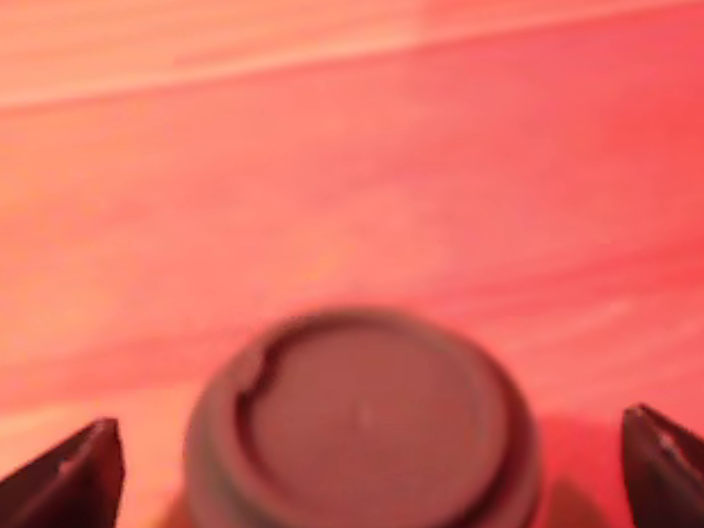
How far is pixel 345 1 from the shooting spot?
21.2 centimetres

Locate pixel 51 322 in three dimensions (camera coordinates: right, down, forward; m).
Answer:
(-0.050, 0.010, 0.169)

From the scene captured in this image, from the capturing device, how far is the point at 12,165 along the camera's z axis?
0.20 m

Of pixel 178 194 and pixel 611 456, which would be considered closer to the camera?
pixel 611 456

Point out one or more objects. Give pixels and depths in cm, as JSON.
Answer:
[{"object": "small dark tapered coffee capsule", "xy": [361, 467], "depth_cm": 9.6}]

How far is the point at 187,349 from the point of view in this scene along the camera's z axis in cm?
16.4

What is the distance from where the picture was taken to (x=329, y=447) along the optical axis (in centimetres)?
9.8

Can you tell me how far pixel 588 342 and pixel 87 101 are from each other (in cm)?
11.5

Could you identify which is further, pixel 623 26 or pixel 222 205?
pixel 623 26

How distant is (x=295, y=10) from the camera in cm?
21.0

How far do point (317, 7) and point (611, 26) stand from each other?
6.7 cm

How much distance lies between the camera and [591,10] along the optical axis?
9.00 inches

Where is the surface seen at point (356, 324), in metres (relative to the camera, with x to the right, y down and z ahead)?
(0.000, 0.006, 0.108)

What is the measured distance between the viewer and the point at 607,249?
178 mm

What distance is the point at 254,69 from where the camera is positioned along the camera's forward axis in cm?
21.8

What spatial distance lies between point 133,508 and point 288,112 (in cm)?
9.3

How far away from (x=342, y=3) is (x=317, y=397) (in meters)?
0.13

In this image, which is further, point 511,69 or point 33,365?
point 511,69
